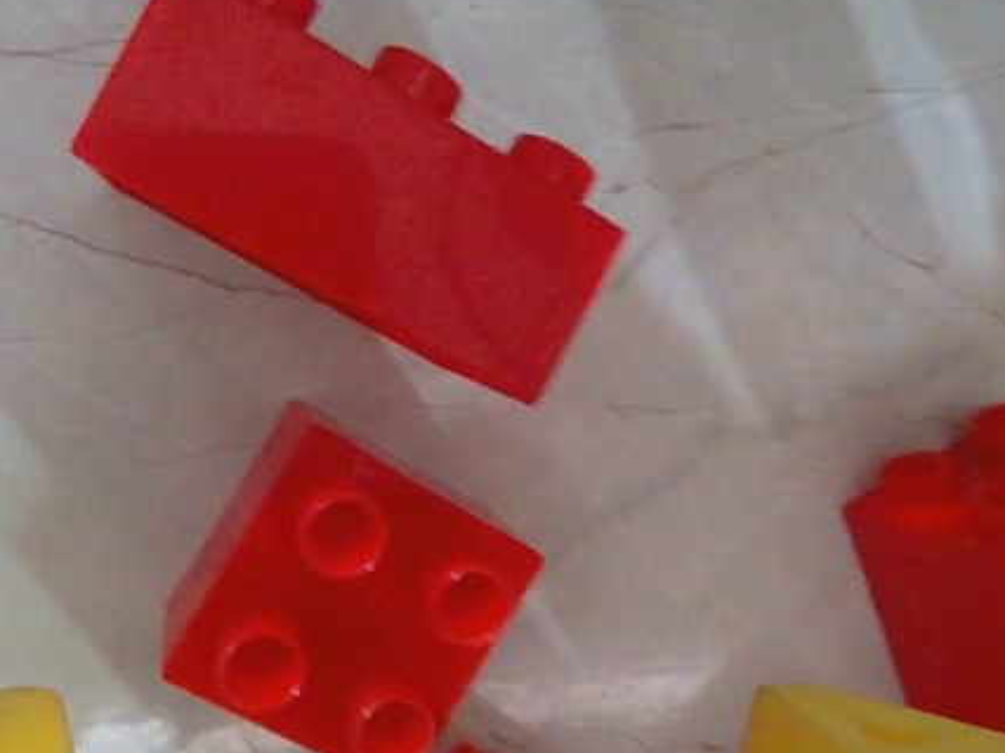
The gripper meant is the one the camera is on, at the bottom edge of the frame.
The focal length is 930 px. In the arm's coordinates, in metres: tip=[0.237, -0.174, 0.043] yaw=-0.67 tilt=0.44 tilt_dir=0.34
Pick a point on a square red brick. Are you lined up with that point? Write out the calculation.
Square red brick: at (350, 596)
Going straight down, the gripper lands at: (392, 709)
Offset right in the picture ~ -0.004 m
Offset up in the picture ~ 0.013 m
Picture right, in the arm's axes = (cos(yaw), sin(yaw)) = (cos(-0.67), sin(-0.67)) = (0.784, -0.621)
Picture up, in the arm's axes = (-sin(yaw), cos(yaw)) = (0.621, 0.784)
Move = offset right * picture right + offset up * picture up = -0.004 * (0.784, -0.621) + 0.013 * (0.621, 0.784) = (0.005, 0.013) m
New position = tip + move = (0.237, -0.174) + (0.005, 0.013) = (0.242, -0.161) m
Distance to move = sqrt(0.005**2 + 0.013**2) = 0.014 m
Lined up (within 0.02 m)? 0.014 < 0.02, so yes
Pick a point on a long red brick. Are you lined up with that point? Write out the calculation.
Long red brick: at (347, 206)
Going straight down, the gripper lands at: (392, 709)
Offset right in the picture ~ -0.005 m
Offset up in the picture ~ 0.052 m
Picture right, in the arm's axes = (cos(yaw), sin(yaw)) = (cos(-0.67), sin(-0.67)) = (0.784, -0.621)
Picture up, in the arm's axes = (-sin(yaw), cos(yaw)) = (0.621, 0.784)
Move = offset right * picture right + offset up * picture up = -0.005 * (0.784, -0.621) + 0.052 * (0.621, 0.784) = (0.028, 0.044) m
New position = tip + move = (0.237, -0.174) + (0.028, 0.044) = (0.265, -0.130) m
Distance to move = sqrt(0.028**2 + 0.044**2) = 0.052 m
Lined up (within 0.02 m)? 0.052 >= 0.02, so no
